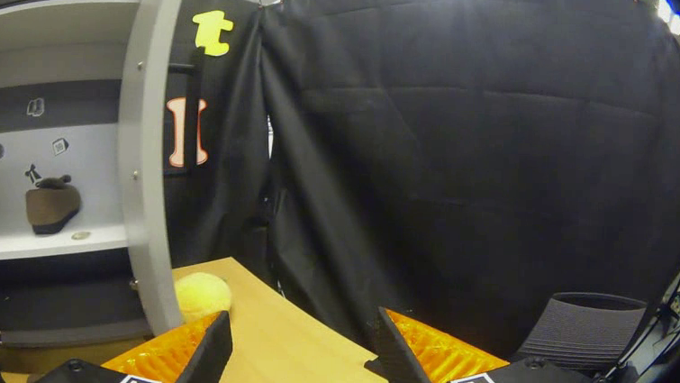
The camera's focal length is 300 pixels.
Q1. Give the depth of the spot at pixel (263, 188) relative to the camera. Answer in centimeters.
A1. 115.6cm

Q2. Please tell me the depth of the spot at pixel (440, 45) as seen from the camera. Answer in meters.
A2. 0.768m

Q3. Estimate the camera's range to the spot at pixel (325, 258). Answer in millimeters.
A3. 1024mm

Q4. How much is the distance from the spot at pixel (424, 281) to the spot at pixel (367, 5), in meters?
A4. 1.123m

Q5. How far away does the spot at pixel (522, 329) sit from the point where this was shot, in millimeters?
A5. 698mm

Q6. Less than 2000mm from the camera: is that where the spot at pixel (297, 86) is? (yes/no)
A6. Yes

